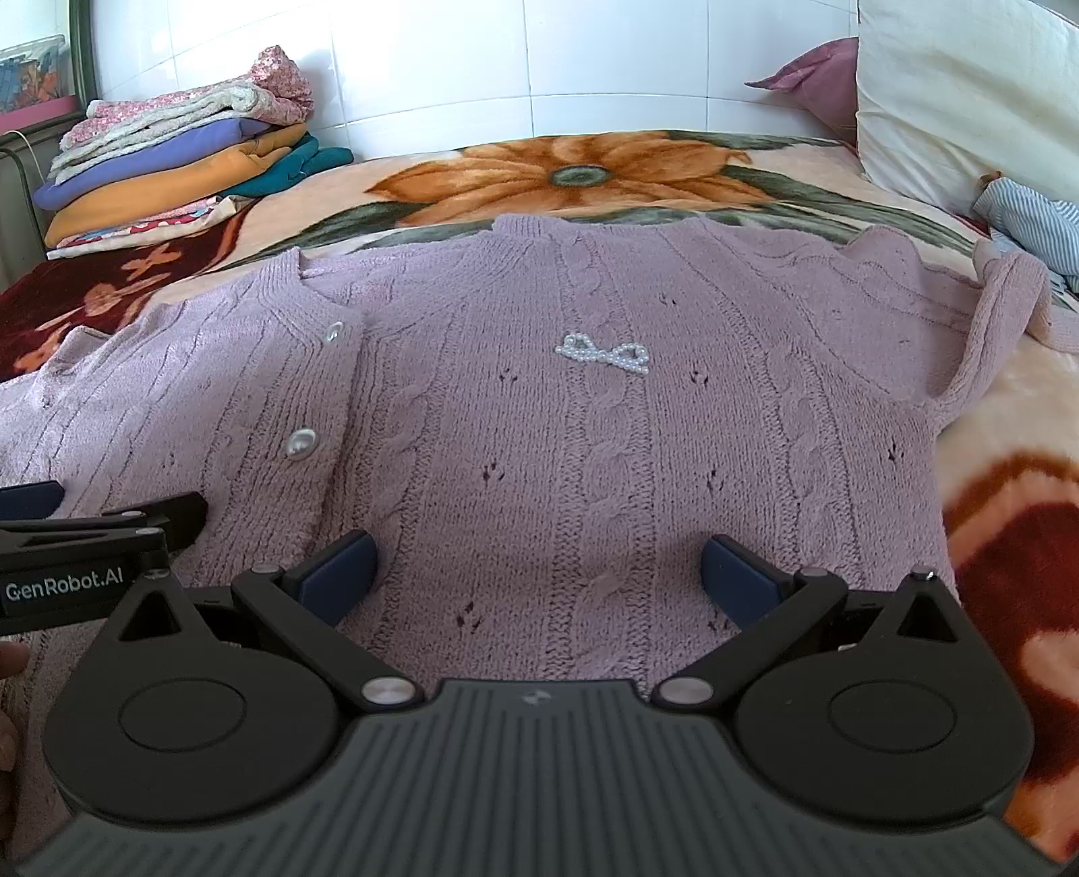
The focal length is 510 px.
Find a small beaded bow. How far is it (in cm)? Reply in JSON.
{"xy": [590, 352], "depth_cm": 20.5}
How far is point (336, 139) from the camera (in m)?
0.765
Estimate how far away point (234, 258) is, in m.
0.481
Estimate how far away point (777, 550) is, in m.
0.139
